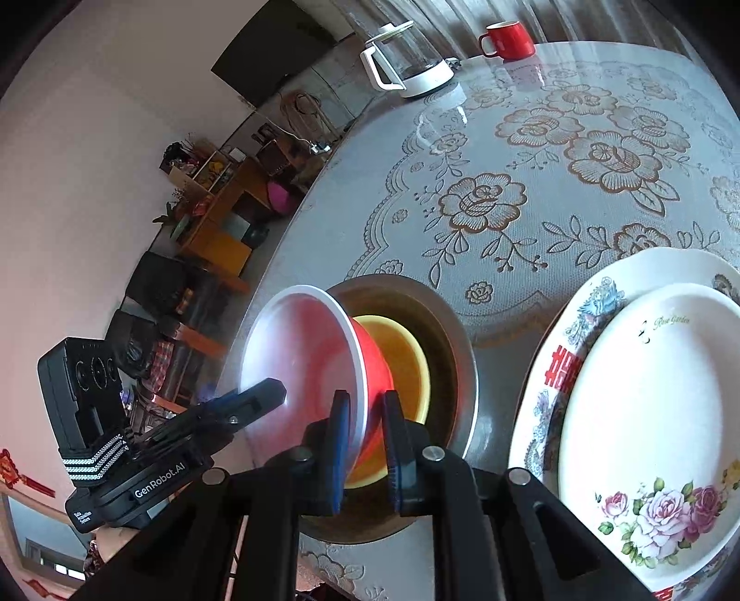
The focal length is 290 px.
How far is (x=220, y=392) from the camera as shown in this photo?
1.231 ft

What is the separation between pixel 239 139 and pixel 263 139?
32.4 cm

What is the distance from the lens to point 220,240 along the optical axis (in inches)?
94.28

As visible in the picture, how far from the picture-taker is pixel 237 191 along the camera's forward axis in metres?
2.45

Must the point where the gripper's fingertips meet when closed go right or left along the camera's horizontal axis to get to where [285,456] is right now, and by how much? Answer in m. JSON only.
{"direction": "left", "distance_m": 0.026}

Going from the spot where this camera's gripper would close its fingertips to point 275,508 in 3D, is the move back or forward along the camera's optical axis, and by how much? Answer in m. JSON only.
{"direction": "back", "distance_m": 0.073}

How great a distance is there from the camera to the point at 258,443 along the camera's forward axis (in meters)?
0.17

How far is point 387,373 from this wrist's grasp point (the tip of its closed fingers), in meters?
0.02

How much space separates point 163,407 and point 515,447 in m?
2.69

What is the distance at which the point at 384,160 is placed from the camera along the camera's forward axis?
39.0 cm

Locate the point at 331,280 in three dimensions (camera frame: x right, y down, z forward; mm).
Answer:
(-37, -49, 322)

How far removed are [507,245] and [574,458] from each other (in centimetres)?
16.9

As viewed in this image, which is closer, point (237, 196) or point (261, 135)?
point (261, 135)

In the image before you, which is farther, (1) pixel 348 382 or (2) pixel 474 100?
(2) pixel 474 100

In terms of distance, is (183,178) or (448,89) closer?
(448,89)

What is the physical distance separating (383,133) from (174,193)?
9.600 ft

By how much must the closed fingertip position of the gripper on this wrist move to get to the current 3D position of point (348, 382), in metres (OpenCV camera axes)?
(-0.010, -0.001, 0.038)

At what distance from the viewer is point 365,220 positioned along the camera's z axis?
339 mm

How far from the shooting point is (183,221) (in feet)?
7.23

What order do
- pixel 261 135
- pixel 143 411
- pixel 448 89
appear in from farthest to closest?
pixel 261 135, pixel 143 411, pixel 448 89

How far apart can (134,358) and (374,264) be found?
9.114ft

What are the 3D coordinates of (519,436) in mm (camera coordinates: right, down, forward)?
(71, 52, 108)

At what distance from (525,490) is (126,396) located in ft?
10.03

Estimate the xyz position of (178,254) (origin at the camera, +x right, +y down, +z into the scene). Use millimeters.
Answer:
(-1810, -668, 2295)

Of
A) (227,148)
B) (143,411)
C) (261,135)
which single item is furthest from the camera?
(227,148)

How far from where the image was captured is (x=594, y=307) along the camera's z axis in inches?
4.33

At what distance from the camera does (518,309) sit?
0.18m
